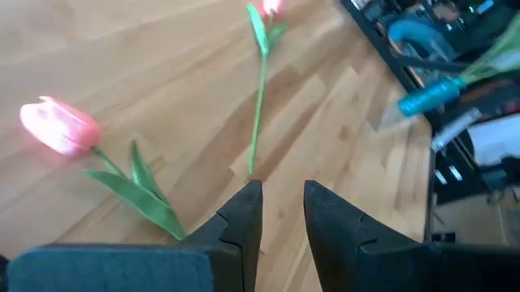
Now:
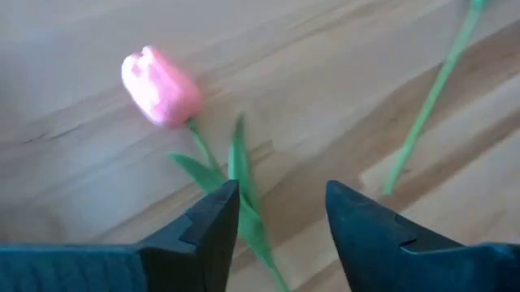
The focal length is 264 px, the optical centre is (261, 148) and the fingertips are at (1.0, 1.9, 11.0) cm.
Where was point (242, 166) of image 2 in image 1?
[146, 175]
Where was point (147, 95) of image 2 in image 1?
[57, 130]
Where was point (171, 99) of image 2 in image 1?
[79, 131]
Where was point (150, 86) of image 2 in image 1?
[59, 122]
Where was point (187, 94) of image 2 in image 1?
[91, 127]
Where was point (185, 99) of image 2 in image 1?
[91, 130]
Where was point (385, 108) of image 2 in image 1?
[232, 121]
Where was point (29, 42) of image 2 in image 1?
out of view
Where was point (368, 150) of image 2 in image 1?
[230, 149]
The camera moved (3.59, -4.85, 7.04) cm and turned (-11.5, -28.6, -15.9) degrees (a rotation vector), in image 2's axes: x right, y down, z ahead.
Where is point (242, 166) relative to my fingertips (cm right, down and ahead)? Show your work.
Match in image 1: (146, 175)
Lens distortion: small
Without the rotation = (146, 175) rotated by (11.5, 28.6, 15.9) degrees = (287, 109)
Shift in y = 109 - 166 = -57 px
Pixels from centre = 109 - 148 = -39 px
Depth = (focal length × move down - pixels from centre × move ahead) / shift = (264 × (-4.85) - (-39) × 7.04) / (-57) = (-1280.4 - (-274.56)) / (-57) = -1005.84 / (-57) = 17.6 cm
Right of the camera = (x - centre x) × depth / focal length = (242 - 261) × 17.6 / 264 = -1.3 cm
Down from the camera = (y - centre y) × depth / focal length = (166 - 148) × 17.6 / 264 = 1.2 cm
Offset = (right, down, depth) - fingertips = (-1.3, 1.2, 17.6) - (1.0, 1.9, 11.0) = (-2.3, -0.7, 6.6) cm
Between the fingers? no
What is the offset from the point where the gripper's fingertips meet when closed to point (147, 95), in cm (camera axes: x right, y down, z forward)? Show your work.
Match in image 1: (57, 130)
Lens distortion: small
Without the rotation = (57, 130) rotated by (11.5, 28.6, 15.9) degrees = (230, 53)
Shift in x = 230 - 147 = 83 px
Pixels from centre = 230 - 261 = -31 px
Depth = (focal length × move right - pixels from centre × move ahead) / shift = (264 × 3.59 - (-31) × 7.04) / 83 = (947.76 - (-218.24)) / 83 = 1166 / 83 = 14.0 cm
Right of the camera = (x - centre x) × depth / focal length = (147 - 261) × 14.0 / 264 = -6.0 cm
Down from the camera = (y - centre y) × depth / focal length = (95 - 148) × 14.0 / 264 = -2.8 cm
Offset = (right, down, depth) - fingertips = (-6.0, -2.8, 14.0) - (1.0, 1.9, 11.0) = (-7.0, -4.7, 3.0) cm
Between the fingers? no
